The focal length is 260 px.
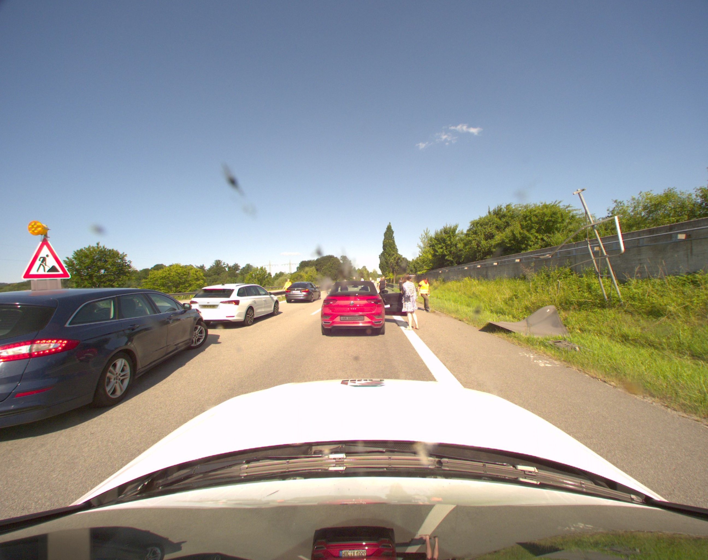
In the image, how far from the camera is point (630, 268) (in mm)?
8620

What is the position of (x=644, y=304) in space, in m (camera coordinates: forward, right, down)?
(6.88, 7.42, 0.66)

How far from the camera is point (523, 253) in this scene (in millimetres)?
14422

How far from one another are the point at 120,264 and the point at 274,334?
119 feet

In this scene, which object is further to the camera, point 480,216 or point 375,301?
point 480,216

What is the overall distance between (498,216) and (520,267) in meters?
9.31

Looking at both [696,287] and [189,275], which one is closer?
[696,287]

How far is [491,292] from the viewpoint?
14.2 metres

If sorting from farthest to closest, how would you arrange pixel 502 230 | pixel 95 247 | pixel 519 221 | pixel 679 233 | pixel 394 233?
pixel 394 233, pixel 95 247, pixel 502 230, pixel 519 221, pixel 679 233

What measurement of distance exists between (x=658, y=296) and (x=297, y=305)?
607 inches

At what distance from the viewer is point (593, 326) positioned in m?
7.25

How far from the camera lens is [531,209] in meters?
16.4

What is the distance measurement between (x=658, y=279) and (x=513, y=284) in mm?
6508

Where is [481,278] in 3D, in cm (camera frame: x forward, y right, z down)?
(1809, 841, -1)

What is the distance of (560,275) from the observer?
442 inches

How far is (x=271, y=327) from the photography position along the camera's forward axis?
8716 mm

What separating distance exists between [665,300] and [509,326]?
11.2 ft

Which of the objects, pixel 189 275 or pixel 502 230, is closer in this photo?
pixel 502 230

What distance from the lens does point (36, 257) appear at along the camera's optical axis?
261 inches

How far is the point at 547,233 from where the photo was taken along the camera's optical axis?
15348mm

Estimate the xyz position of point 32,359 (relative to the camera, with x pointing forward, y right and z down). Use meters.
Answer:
(2.53, -3.12, 0.76)

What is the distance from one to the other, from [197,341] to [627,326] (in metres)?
10.5

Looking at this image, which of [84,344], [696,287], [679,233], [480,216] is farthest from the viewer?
[480,216]
